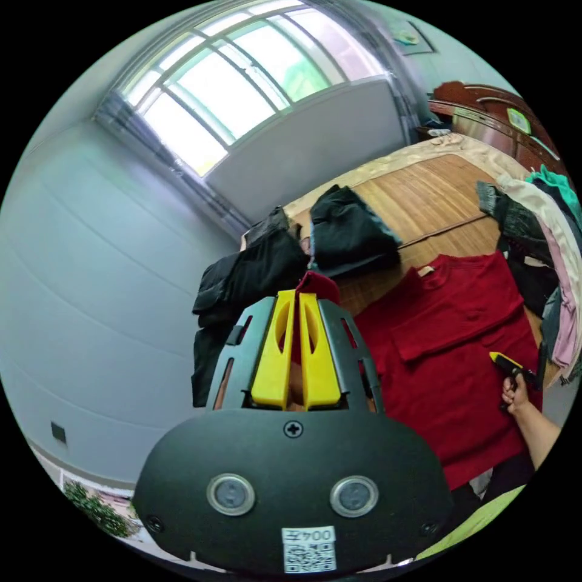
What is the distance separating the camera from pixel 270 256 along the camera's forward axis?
2.620ft

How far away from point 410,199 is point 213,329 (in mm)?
1440

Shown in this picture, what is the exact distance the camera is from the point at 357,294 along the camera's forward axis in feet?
2.53

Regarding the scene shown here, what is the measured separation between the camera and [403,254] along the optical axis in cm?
72.5

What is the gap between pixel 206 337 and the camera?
2.714ft

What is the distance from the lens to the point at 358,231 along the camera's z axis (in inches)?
24.67

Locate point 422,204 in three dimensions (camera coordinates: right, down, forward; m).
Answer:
(0.789, -0.566, 0.776)

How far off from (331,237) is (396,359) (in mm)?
559

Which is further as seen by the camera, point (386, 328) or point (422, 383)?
point (386, 328)

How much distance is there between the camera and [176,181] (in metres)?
1.78

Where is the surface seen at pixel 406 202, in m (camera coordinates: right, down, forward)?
(0.724, -0.607, 0.852)

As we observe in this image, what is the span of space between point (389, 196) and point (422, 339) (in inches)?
38.48

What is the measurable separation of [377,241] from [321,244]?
24.2cm

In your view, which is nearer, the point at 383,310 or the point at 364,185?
the point at 383,310

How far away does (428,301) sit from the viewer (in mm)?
552

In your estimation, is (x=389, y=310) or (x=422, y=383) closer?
(x=422, y=383)

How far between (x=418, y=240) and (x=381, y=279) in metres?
0.31

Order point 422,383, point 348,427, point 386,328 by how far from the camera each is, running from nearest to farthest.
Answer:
point 348,427, point 422,383, point 386,328

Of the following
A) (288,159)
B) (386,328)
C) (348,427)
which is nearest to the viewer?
(348,427)

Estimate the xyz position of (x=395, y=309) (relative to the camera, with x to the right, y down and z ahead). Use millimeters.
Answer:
(417, 51, 624)

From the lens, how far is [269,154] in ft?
6.12

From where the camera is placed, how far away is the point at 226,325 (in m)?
0.86

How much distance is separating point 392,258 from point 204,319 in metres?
1.00
